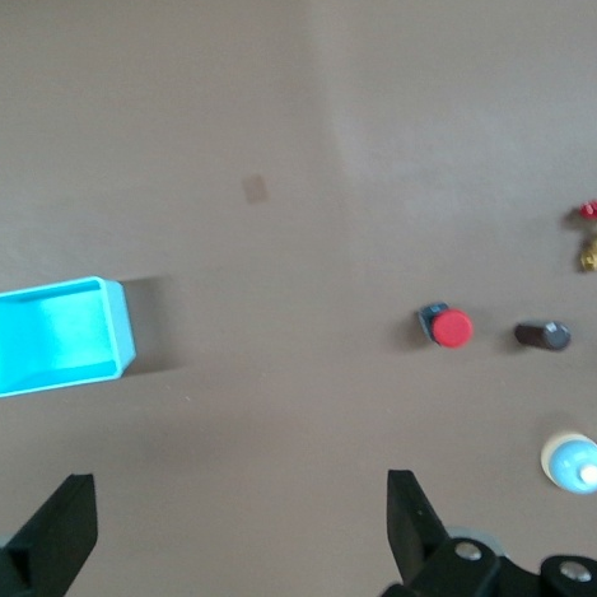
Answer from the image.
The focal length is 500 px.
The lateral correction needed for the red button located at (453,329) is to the right.
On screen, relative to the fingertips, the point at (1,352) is higher.
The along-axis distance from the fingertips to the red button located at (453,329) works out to 13 in.
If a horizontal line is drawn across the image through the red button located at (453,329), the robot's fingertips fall below it.
